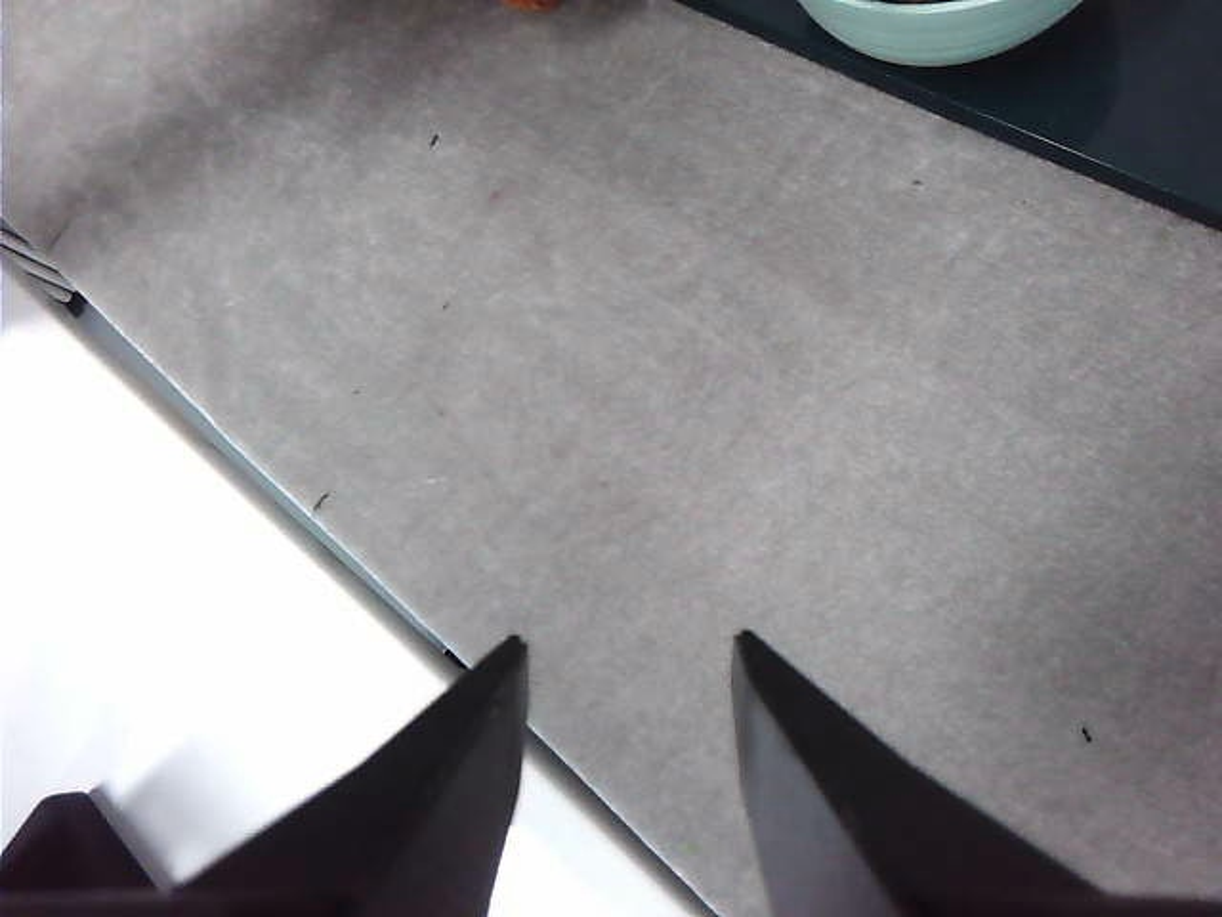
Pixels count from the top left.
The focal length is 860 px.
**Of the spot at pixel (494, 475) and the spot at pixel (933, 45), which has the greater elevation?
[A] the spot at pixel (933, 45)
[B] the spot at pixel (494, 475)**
A

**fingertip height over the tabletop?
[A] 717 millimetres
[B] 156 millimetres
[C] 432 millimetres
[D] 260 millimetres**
B

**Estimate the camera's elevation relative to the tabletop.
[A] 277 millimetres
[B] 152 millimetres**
A

